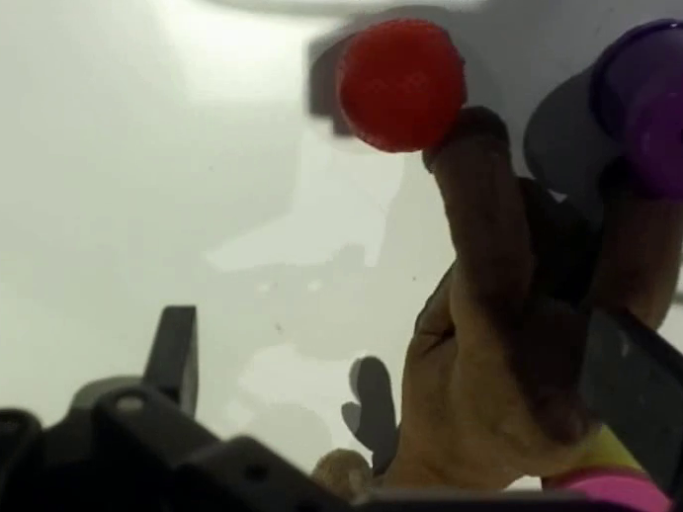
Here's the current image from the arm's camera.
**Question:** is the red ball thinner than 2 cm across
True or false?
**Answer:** False.

